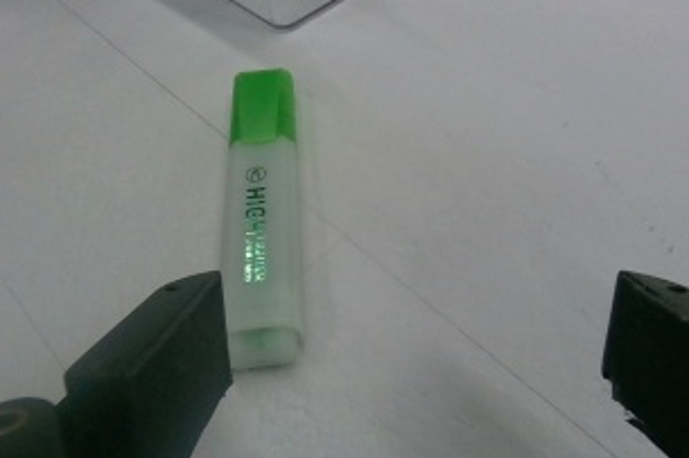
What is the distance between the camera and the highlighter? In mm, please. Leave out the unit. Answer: 152
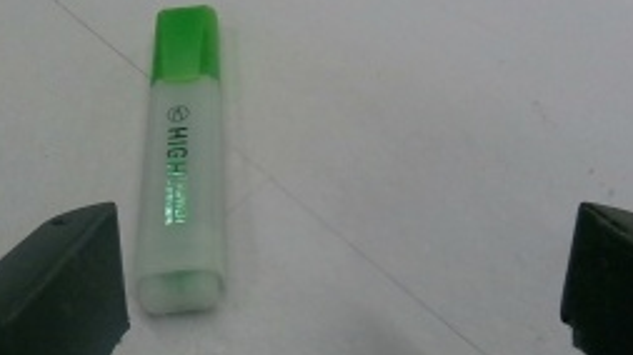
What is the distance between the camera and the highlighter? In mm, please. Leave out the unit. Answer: 168
